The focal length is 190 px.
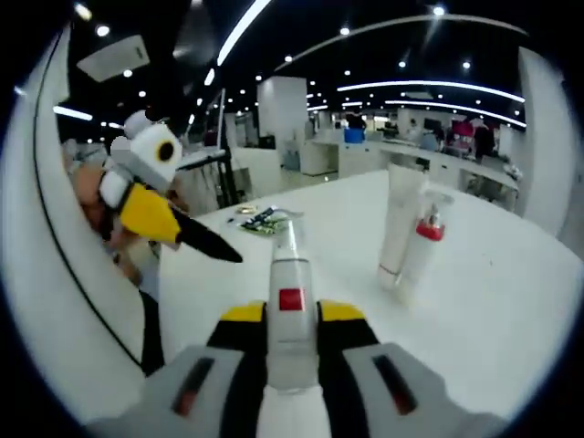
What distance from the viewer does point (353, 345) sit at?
0.065 meters

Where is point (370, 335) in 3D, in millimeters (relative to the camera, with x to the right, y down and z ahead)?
(35, 54, 70)

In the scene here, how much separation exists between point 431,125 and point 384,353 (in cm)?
288.9

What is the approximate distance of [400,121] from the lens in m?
2.182

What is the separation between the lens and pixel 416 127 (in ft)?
6.529

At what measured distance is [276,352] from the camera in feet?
0.262

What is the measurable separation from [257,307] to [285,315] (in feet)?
0.063

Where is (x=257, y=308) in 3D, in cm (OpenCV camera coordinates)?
(-2.0, 5.2, 9.8)

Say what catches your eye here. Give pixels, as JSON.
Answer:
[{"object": "standing white tube", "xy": [401, 219]}, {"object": "clear bottle", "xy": [290, 292]}]

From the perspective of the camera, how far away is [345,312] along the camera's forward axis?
90 millimetres

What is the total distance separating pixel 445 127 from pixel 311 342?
3070 millimetres

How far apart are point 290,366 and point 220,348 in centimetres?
3.8

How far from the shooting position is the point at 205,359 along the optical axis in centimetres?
5.1

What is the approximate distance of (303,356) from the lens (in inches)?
3.09

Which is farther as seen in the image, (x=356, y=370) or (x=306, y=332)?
(x=306, y=332)

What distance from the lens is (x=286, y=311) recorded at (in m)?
0.089
